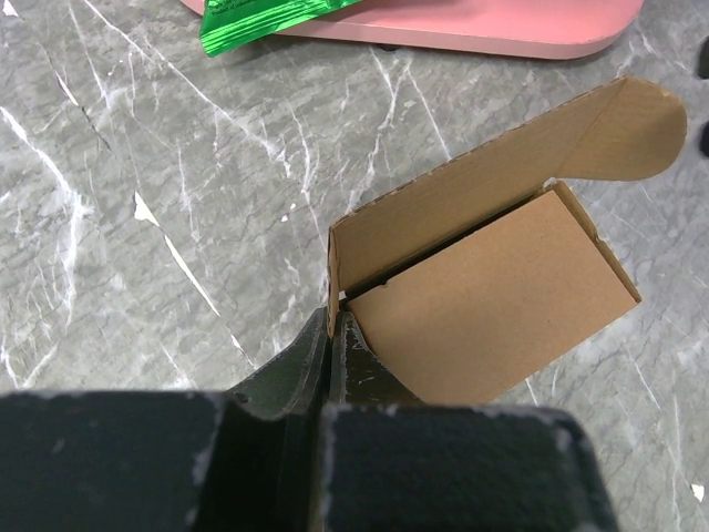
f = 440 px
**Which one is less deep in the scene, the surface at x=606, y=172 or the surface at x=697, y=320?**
The surface at x=606, y=172

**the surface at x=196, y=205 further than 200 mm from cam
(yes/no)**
Yes

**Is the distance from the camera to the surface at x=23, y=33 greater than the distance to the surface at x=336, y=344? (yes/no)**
Yes

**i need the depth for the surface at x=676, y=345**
~288 mm

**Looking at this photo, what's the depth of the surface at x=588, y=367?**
~277 mm

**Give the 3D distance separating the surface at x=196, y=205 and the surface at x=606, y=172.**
~232 mm

